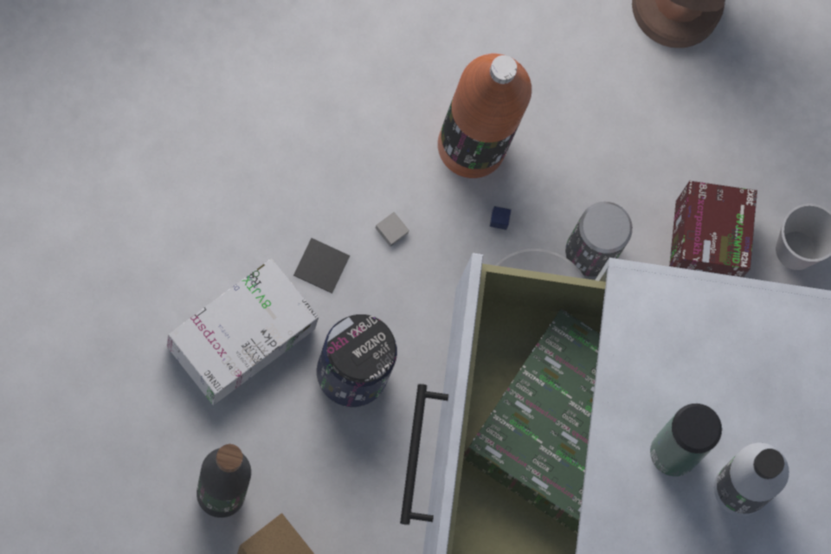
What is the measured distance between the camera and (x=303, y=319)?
148.72 inches

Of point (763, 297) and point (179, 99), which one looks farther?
point (179, 99)

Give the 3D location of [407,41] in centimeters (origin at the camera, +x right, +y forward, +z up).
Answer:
(-1.0, 395.1, 30.1)

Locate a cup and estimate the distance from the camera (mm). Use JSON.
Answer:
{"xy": [804, 236], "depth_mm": 3936}

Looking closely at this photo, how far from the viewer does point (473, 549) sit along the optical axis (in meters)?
3.440

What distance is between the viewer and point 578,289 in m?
3.419

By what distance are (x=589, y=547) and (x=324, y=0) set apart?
0.972 m

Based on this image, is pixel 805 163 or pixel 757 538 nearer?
pixel 757 538

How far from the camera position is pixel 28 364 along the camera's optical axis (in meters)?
3.793

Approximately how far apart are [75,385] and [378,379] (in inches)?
15.04

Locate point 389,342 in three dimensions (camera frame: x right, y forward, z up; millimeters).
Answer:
(-32, 3703, -78)

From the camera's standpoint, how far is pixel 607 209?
379.3cm

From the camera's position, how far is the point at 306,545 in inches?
145.17

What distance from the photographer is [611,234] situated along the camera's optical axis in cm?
378.6

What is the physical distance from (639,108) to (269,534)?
74.8cm

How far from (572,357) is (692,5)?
0.616 metres

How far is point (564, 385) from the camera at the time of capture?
11.272 feet
